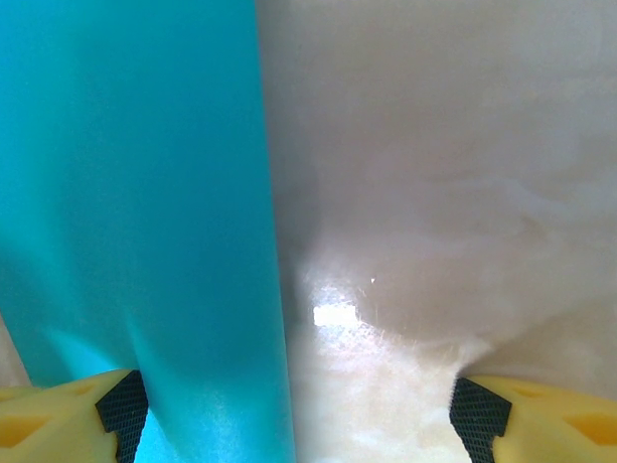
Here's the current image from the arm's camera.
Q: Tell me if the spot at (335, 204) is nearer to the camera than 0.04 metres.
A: No.
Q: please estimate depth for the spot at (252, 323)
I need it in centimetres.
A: 8.4 centimetres.
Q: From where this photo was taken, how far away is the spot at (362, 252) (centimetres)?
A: 8.1 centimetres.
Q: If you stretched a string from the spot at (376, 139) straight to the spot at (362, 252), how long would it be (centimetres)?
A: 2.3 centimetres.
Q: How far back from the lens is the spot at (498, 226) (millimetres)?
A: 74 millimetres.
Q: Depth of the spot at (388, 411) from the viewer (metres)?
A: 0.096 metres.
